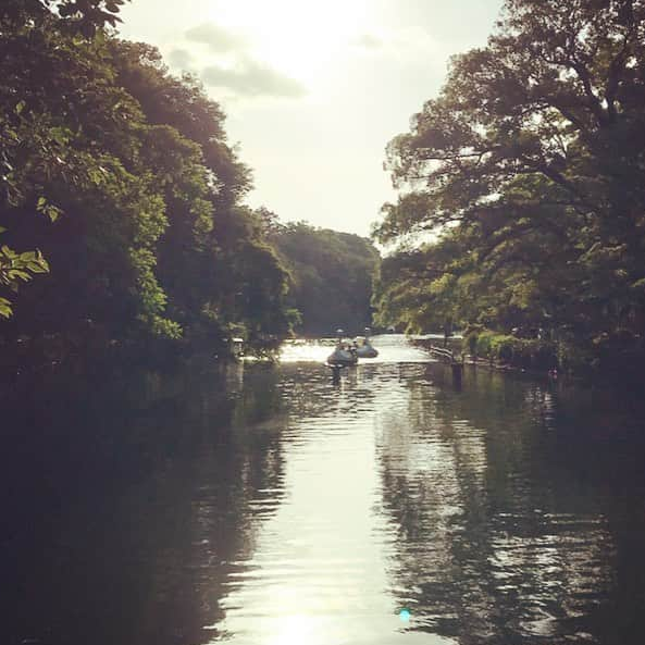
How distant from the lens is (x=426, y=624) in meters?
12.6

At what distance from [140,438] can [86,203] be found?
8.05 m

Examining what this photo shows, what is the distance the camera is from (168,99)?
212ft

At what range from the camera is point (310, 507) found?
20641 millimetres

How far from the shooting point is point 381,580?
48.5 ft

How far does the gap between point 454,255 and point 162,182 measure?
17.7 m

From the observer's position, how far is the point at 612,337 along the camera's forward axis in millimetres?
46334

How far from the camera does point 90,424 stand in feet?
121

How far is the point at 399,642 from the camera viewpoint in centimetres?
1185

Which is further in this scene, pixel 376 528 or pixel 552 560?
pixel 376 528

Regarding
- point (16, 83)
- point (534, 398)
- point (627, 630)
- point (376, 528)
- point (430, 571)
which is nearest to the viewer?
point (627, 630)

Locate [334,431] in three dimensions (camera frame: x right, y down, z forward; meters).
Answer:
(0.42, 3.80, 34.71)

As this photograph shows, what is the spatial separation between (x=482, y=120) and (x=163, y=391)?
22123mm

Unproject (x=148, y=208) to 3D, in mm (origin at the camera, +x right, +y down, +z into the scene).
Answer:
(-6427, -4223, 36813)

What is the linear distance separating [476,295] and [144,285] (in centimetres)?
1999

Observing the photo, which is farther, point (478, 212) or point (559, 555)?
point (478, 212)

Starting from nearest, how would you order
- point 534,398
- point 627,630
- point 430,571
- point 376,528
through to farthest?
point 627,630, point 430,571, point 376,528, point 534,398

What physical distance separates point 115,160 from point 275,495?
28.5 ft

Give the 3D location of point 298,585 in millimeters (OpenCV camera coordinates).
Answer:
(-347, 3843, 14531)

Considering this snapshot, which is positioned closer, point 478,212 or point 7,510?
point 7,510

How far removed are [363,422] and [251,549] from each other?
20745mm

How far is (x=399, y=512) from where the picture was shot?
65.8ft

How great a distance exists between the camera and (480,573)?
15.1m
